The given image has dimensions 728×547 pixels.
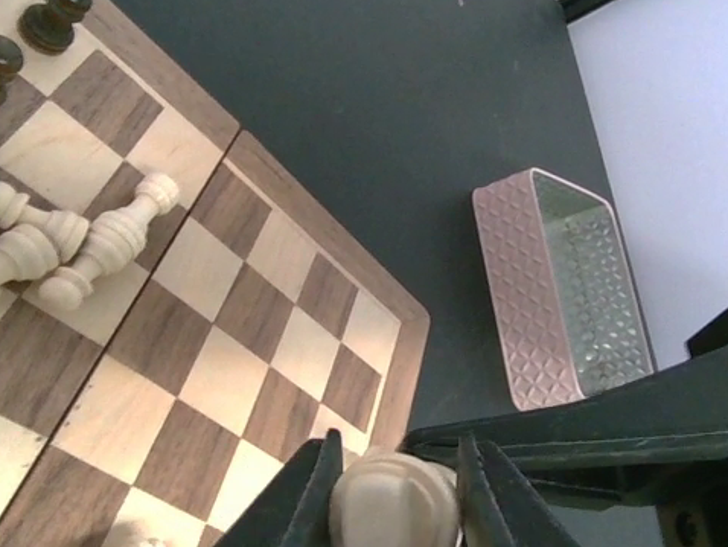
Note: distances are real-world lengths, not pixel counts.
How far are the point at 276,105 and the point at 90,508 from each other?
0.211 meters

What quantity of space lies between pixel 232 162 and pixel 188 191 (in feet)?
0.091

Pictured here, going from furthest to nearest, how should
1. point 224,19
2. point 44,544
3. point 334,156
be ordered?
1. point 334,156
2. point 224,19
3. point 44,544

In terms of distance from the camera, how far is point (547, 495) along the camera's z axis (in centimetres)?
13.1

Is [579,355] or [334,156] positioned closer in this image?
[334,156]

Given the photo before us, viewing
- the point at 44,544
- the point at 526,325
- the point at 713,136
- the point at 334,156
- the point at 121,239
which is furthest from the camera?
the point at 713,136

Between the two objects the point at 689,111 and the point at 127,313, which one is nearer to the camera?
the point at 127,313

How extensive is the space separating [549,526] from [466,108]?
45.9 cm

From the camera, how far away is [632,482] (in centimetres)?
13.5

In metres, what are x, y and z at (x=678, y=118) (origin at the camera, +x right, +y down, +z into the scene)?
(0.405, -0.200, 0.741)

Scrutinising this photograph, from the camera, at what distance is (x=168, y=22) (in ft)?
0.903

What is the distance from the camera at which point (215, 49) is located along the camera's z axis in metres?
0.293

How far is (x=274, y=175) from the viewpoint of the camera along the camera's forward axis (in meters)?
0.266

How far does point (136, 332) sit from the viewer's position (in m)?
0.199

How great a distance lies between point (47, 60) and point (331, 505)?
0.190 meters

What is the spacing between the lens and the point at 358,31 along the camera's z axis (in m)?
0.394

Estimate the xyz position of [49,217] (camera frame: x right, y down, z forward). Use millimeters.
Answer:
(-91, -16, 177)

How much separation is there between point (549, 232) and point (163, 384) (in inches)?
17.21

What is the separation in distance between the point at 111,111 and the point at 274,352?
0.107 metres

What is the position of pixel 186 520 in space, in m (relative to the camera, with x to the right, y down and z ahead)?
(-0.057, 0.080, 0.196)

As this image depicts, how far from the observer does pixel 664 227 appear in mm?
742

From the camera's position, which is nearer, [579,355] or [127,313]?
[127,313]

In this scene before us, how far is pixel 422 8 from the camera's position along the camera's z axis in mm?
475
